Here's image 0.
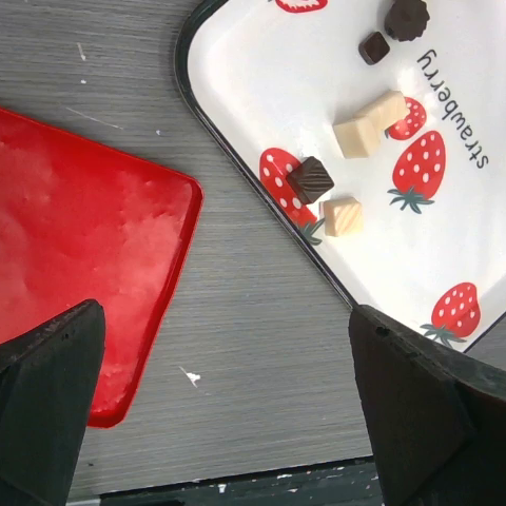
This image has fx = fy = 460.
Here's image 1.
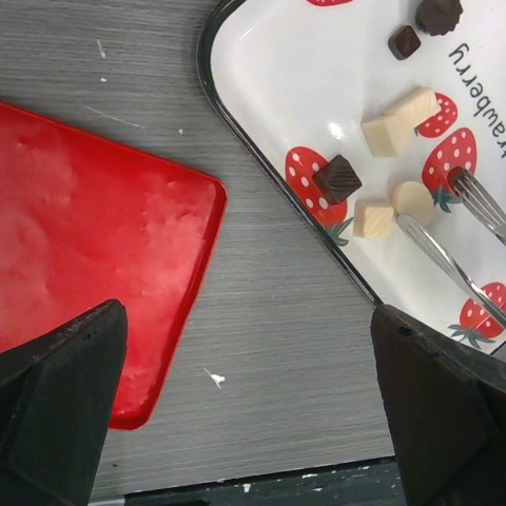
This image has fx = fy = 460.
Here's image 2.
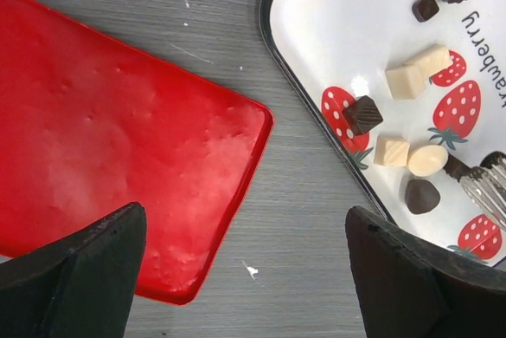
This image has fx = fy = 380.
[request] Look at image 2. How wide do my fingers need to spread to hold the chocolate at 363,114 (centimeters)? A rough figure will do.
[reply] 3
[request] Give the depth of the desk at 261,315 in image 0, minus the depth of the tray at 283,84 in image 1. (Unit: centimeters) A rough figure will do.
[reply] 6
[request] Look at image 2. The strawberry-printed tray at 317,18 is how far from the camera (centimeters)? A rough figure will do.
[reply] 31
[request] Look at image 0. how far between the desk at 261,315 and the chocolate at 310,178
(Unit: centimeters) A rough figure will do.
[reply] 11
